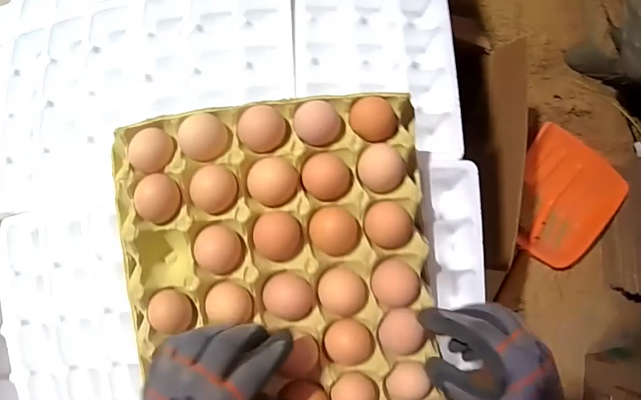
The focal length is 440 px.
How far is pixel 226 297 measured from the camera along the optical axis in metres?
0.358

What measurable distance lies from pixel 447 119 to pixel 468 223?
12.6 cm

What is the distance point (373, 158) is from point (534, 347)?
0.688 feet

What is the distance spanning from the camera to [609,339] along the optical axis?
1.549 m

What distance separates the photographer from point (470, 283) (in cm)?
48.9

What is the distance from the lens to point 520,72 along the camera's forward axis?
3.222ft

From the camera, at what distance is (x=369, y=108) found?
39.4 cm

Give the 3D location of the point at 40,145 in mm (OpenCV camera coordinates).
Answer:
(-330, -84, 445)

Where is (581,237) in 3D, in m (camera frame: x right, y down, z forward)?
(0.963, 0.102, 1.432)

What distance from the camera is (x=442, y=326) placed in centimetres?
30.8

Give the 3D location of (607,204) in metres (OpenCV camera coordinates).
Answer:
(1.049, -0.035, 1.390)

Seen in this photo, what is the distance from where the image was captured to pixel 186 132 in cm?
36.9

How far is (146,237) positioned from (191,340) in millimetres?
117

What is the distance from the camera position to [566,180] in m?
1.395

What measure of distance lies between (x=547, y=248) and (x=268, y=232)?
1.393 m

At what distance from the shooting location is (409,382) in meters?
0.371
